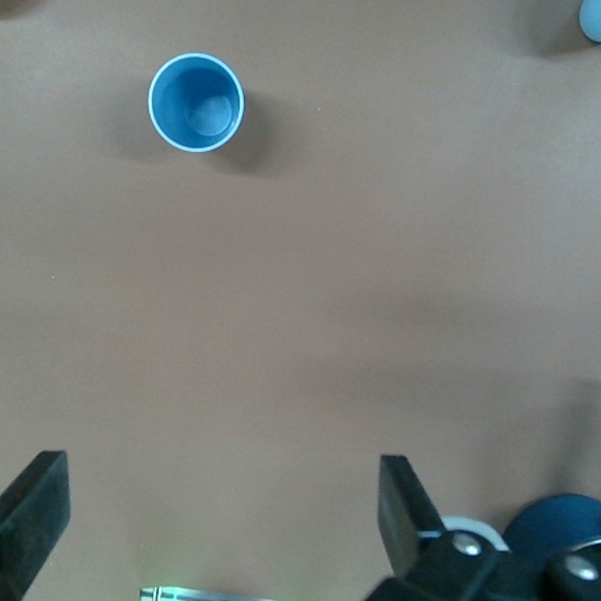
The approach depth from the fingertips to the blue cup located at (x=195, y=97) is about 15.5 in.
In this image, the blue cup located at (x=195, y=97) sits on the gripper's left.
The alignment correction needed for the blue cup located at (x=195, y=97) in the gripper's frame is 2.1 in to the left and 7.6 in up.
